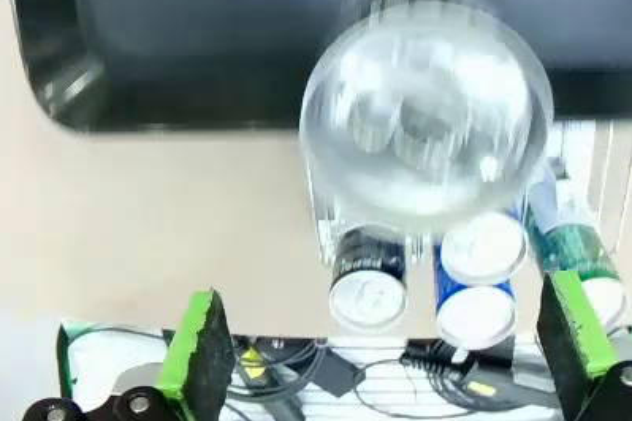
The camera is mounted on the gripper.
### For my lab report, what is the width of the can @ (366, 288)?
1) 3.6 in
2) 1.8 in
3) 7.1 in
2) 1.8 in

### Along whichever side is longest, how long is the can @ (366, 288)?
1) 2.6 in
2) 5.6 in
1) 2.6 in

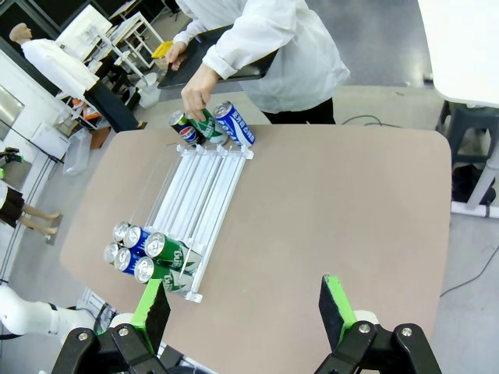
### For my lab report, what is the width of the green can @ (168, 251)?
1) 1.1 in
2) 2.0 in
2) 2.0 in

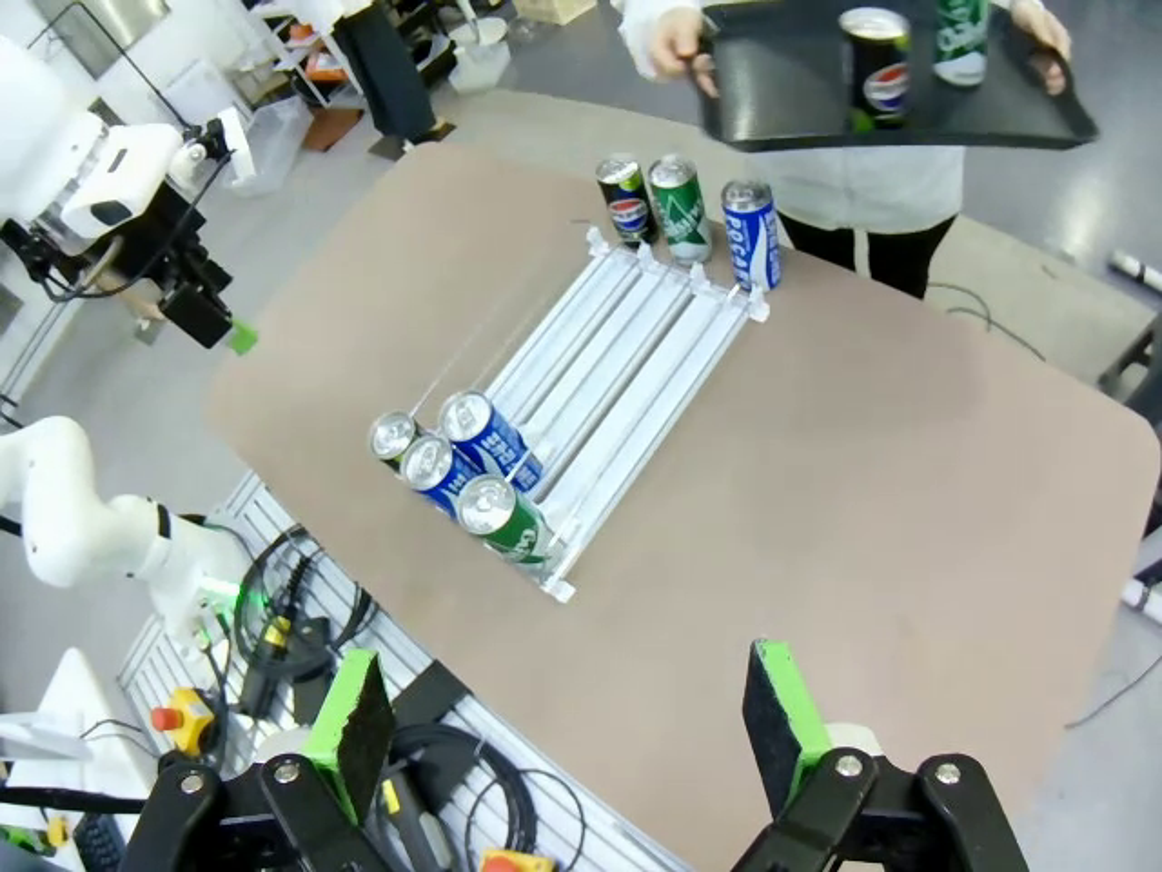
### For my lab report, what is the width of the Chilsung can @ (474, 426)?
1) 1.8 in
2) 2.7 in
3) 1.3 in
1) 1.8 in

